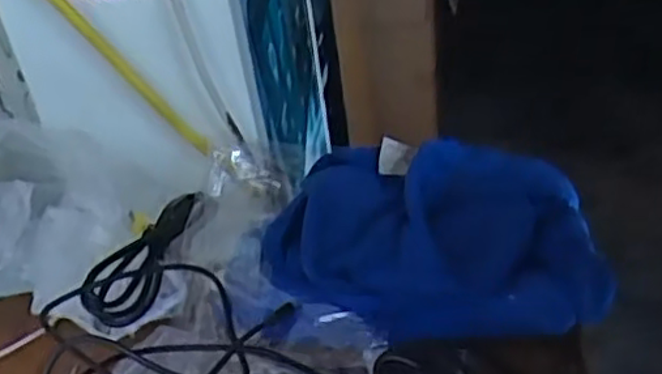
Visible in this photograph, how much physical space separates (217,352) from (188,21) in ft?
0.73

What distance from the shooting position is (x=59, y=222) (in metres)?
0.52

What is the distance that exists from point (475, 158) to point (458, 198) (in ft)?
0.14

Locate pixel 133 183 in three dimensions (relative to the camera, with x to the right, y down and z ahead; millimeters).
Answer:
(-134, -1, 548)

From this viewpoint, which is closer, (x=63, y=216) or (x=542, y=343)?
(x=542, y=343)

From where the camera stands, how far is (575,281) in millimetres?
421

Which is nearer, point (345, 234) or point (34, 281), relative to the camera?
point (345, 234)

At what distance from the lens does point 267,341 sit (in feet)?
1.43

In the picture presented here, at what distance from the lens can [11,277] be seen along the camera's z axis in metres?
0.53

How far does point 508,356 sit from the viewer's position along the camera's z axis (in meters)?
0.41

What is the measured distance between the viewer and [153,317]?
483 millimetres

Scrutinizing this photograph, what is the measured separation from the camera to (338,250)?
17.10 inches

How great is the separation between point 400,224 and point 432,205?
0.076 feet

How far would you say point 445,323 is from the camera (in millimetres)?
425

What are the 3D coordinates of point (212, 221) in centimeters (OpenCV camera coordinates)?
(-8.0, 2.5, 53.6)

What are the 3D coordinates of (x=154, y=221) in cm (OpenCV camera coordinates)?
(-12.4, 2.6, 56.3)

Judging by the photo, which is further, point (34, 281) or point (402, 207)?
point (34, 281)

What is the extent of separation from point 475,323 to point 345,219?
9.7 centimetres

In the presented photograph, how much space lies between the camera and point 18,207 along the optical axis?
1.652 ft

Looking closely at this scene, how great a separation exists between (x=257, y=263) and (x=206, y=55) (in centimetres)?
15.0

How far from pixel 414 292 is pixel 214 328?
4.73 inches
